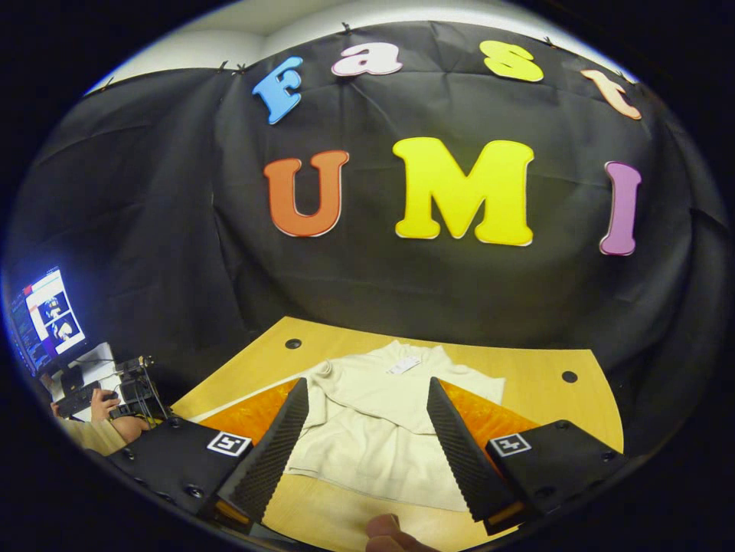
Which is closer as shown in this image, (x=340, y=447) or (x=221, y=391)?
(x=340, y=447)

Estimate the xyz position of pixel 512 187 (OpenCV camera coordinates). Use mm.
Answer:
(379, -267, 524)

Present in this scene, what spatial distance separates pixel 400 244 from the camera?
706 millimetres

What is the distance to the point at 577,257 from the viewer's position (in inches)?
19.65

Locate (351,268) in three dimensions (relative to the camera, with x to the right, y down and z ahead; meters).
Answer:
(-0.054, -0.027, 0.798)

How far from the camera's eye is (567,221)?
48.3 centimetres

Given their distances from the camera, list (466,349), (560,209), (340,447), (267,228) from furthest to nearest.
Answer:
(267,228) → (466,349) → (560,209) → (340,447)

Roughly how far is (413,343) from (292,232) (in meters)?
0.60

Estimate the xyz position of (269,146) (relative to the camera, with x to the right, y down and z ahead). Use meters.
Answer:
(-0.366, -0.553, 0.751)

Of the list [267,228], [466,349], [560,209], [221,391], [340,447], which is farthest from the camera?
[267,228]

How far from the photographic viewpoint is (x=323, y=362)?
2.199 feet

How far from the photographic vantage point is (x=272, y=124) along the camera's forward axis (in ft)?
2.34

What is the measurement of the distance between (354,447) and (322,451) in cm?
6.9

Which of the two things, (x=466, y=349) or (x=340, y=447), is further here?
(x=466, y=349)

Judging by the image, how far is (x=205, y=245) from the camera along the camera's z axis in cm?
85.8

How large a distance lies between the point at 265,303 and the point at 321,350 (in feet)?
1.38

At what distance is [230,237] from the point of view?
0.93 m

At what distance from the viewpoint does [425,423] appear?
454mm

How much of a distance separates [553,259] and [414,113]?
1.999 feet

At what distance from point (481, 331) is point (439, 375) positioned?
0.22 meters

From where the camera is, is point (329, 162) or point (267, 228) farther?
point (267, 228)

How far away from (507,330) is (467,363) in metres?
0.18

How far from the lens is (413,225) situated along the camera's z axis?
2.200 ft
